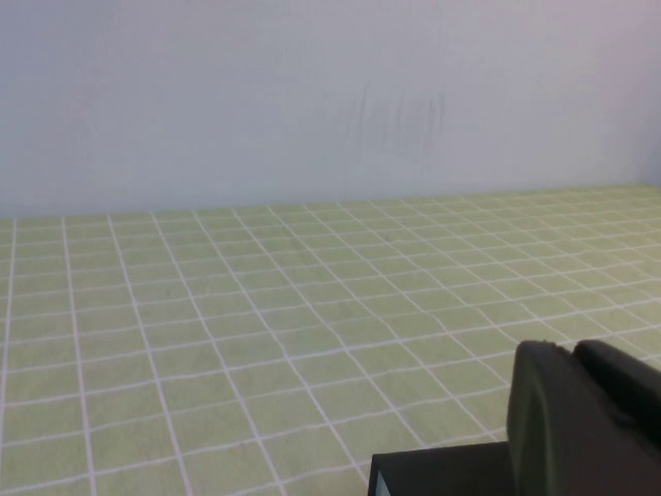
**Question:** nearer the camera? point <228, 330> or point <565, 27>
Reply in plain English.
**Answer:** Point <228, 330> is closest.

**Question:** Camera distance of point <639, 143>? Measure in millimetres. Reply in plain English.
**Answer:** Approximately 906 millimetres.

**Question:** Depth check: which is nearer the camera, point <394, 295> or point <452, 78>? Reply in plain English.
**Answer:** Point <394, 295> is nearer.

